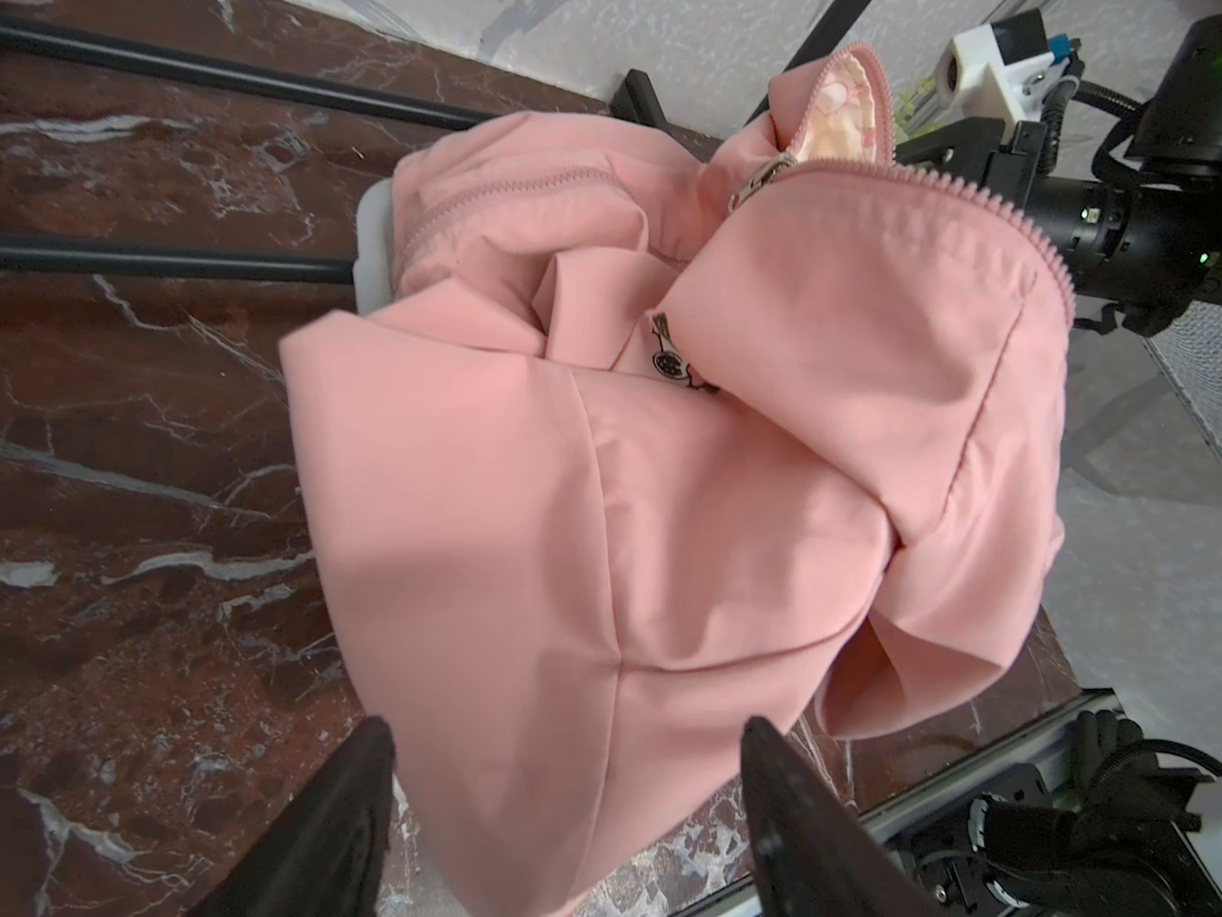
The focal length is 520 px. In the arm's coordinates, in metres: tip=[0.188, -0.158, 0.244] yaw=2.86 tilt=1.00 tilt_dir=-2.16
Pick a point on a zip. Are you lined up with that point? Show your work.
Zip: at (577, 176)
Going straight down, the gripper lands at: (392, 735)
Error right in the picture: about 0.027 m
Error up in the picture: about 0.223 m
Picture right, in the arm's axes = (cos(yaw), sin(yaw)) = (cos(2.86), sin(2.86)) = (-0.961, 0.278)
Picture up, in the arm's axes = (-sin(yaw), cos(yaw)) = (-0.278, -0.961)
Move = error right * picture right + error up * picture up = 0.027 * (-0.961, 0.278) + 0.223 * (-0.278, -0.961) = (-0.088, -0.207) m
New position = tip + move = (0.188, -0.158) + (-0.088, -0.207) = (0.100, -0.365) m
Distance to move = sqrt((-0.088)^2 + (-0.207)^2) = 0.225 m
Lined up (within 0.02 m)? 0.225 >= 0.02, so no
